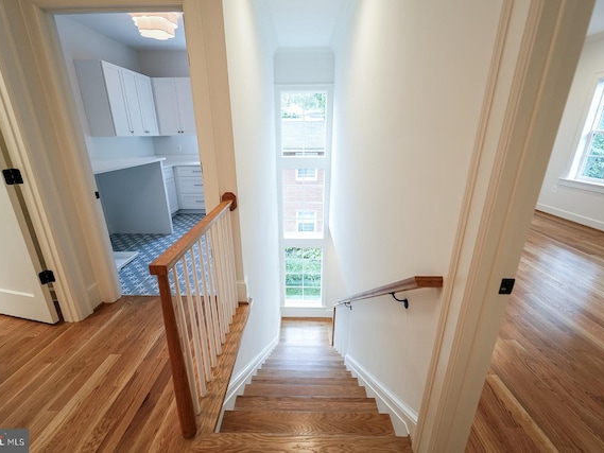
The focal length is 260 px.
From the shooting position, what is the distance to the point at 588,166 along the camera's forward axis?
421cm

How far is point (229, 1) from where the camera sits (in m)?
1.59

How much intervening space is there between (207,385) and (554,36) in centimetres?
187

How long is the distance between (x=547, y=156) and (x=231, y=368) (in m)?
1.68

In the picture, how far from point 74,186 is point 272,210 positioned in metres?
2.19

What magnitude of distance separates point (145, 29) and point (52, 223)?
1964 mm

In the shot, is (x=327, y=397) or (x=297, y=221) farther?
(x=297, y=221)

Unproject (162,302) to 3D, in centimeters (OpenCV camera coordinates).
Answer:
(-52, 28, 95)

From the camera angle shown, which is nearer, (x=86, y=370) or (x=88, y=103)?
(x=86, y=370)

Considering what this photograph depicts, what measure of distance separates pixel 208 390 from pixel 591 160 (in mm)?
6011

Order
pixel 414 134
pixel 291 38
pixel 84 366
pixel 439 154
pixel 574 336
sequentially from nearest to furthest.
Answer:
pixel 439 154 < pixel 414 134 < pixel 84 366 < pixel 574 336 < pixel 291 38

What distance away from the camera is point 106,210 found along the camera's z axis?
3948 millimetres

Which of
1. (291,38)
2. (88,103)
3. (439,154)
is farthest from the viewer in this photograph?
(291,38)

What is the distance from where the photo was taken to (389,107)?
1.66 meters

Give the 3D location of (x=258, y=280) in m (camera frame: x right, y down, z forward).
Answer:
(-0.44, 0.53, 2.55)

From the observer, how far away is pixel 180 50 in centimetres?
428

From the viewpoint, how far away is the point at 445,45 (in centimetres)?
101

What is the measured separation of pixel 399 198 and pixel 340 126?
252 cm

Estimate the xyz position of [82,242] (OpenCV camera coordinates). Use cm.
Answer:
(-168, 12, 193)

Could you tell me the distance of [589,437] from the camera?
1297 mm

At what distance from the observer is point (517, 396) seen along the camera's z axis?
1501 mm

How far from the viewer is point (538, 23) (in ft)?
2.08
